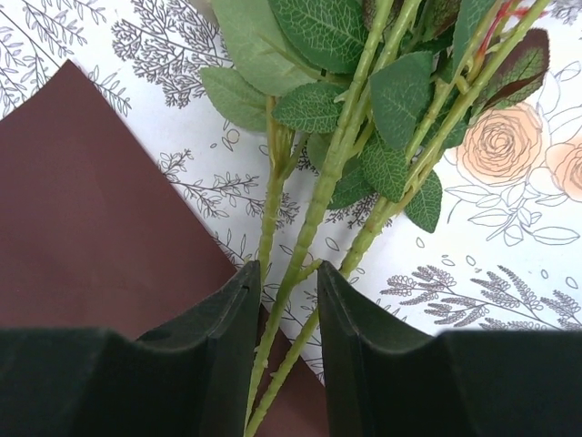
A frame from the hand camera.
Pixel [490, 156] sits 0.156 m from the camera.
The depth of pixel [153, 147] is 0.161 m.
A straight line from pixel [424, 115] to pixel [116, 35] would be 0.136 m long.
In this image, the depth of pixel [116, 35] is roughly 0.156 m.
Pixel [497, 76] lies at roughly 0.141 m from the camera.
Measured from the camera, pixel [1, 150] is 0.163 m away.
